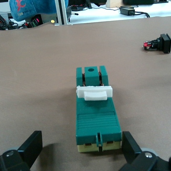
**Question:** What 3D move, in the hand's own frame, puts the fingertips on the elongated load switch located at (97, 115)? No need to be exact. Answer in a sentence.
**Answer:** For the jaws to reach the elongated load switch located at (97, 115), they need to travel 2 cm to the right, 3 cm up and 2 cm back.

